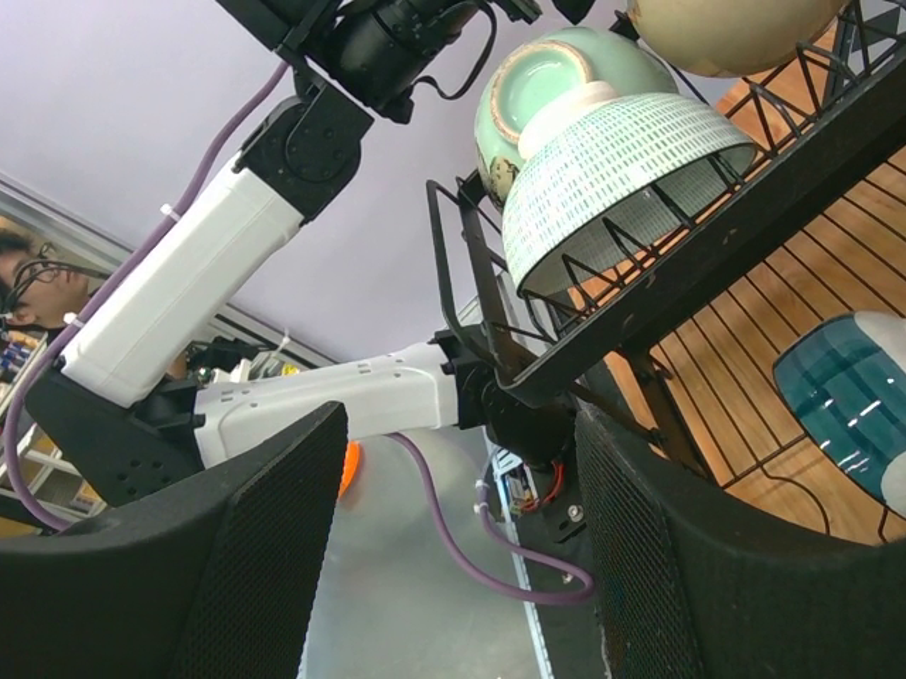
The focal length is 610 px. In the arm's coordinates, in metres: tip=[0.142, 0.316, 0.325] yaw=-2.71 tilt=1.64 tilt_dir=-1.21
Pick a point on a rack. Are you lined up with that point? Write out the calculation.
Rack: pixel (879, 126)
Where the gripper would land, going straight down: below the image
Error right in the image ≈ 0.116 m
Error up in the image ≈ 0.092 m
Image right, in the arm's axes = (cos(yaw), sin(yaw)) = (cos(-2.71), sin(-2.71)) = (-0.908, -0.418)
Image up, in the arm's axes = (-sin(yaw), cos(yaw)) = (0.418, -0.908)
Move = error right × image right + error up × image up = 0.116 × (-0.908, -0.418) + 0.092 × (0.418, -0.908) = (-0.067, -0.132) m
Target = tip + move = (0.142, 0.316) + (-0.067, -0.132) = (0.075, 0.184) m
Distance to move = √((-0.067)² + (-0.132)²) = 0.148 m
Lined up (within 0.02 m)? 0.148 ≥ 0.02, so no
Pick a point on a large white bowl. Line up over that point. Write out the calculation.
Large white bowl: pixel (641, 142)
Where the gripper would land, going straight down: below the image
Error right in the image ≈ 0.057 m
Error up in the image ≈ 0.105 m
Image right, in the arm's axes = (cos(yaw), sin(yaw)) = (cos(-2.71), sin(-2.71)) = (-0.908, -0.418)
Image up, in the arm's axes = (-sin(yaw), cos(yaw)) = (0.418, -0.908)
Move = error right × image right + error up × image up = 0.057 × (-0.908, -0.418) + 0.105 × (0.418, -0.908) = (-0.008, -0.119) m
Target = tip + move = (0.142, 0.316) + (-0.008, -0.119) = (0.134, 0.197) m
Distance to move = √((-0.008)² + (-0.119)²) = 0.119 m
Lined up already (within 0.02 m)? 0.119 ≥ 0.02, so no
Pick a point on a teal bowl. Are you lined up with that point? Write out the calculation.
Teal bowl: pixel (579, 55)
Where the gripper would land, going straight down: below the image
Error right in the image ≈ 0.045 m
Error up in the image ≈ 0.206 m
Image right, in the arm's axes = (cos(yaw), sin(yaw)) = (cos(-2.71), sin(-2.71)) = (-0.908, -0.418)
Image up, in the arm's axes = (-sin(yaw), cos(yaw)) = (0.418, -0.908)
Move = error right × image right + error up × image up = 0.045 × (-0.908, -0.418) + 0.206 × (0.418, -0.908) = (0.045, -0.206) m
Target = tip + move = (0.142, 0.316) + (0.045, -0.206) = (0.187, 0.110) m
Distance to move = √(0.045² + (-0.206)²) = 0.211 m
Lined up (within 0.02 m)? 0.211 ≥ 0.02, so no
